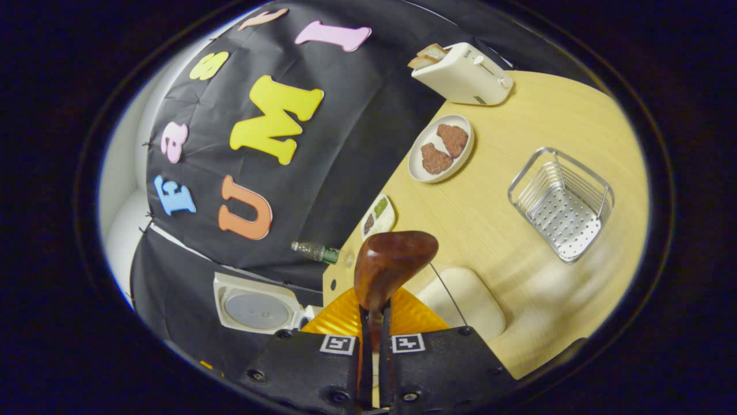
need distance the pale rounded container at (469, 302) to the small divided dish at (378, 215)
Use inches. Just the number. 15.7
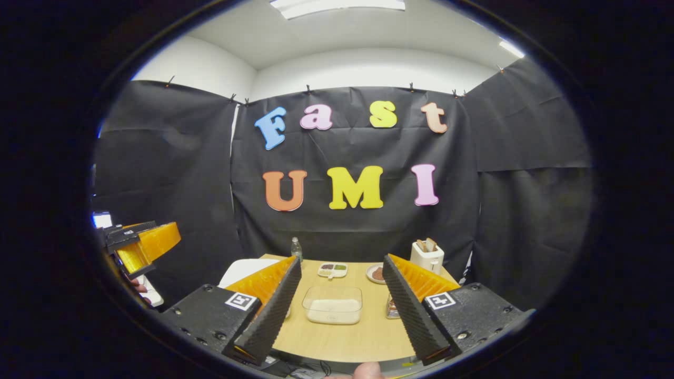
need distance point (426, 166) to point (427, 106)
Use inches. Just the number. 23.1
